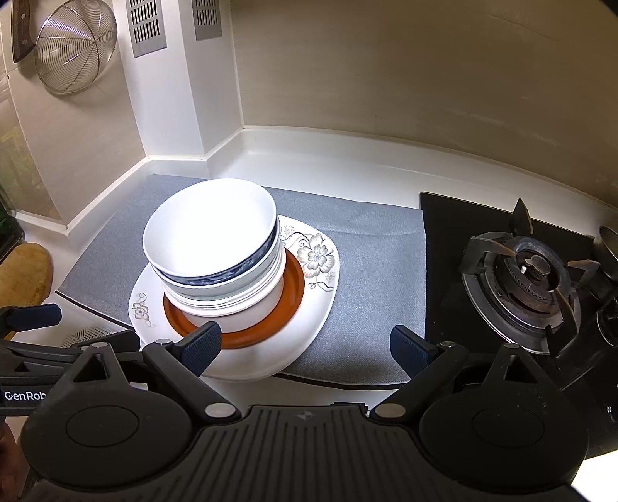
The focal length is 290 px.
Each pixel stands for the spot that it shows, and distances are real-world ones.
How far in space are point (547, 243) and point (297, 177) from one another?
452 mm

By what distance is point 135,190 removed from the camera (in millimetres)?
457

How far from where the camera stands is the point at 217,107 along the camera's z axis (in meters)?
0.451

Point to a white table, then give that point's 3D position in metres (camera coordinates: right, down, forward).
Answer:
(347,170), at (0.076, -0.165, 0.506)

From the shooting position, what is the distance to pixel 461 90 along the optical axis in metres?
0.380

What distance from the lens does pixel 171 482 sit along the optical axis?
3.4 cm

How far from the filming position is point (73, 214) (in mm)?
357

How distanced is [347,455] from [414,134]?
536 millimetres

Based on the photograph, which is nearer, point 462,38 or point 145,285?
point 145,285

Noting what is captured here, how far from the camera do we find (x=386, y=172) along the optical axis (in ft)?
1.644

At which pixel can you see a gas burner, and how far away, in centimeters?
[529, 278], 26.8 centimeters

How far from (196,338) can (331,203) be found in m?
0.344

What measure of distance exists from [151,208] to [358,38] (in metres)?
0.448

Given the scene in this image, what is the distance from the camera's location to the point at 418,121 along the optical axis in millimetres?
448

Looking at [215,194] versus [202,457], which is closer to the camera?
[202,457]

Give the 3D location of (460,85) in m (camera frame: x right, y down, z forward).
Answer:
(0.263, -0.298, 0.373)

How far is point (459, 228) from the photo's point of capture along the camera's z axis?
382 mm

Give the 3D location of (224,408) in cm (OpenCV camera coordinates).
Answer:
(-1.9, 3.4, 5.8)

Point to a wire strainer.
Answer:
(73, 50)

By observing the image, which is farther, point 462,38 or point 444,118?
point 444,118
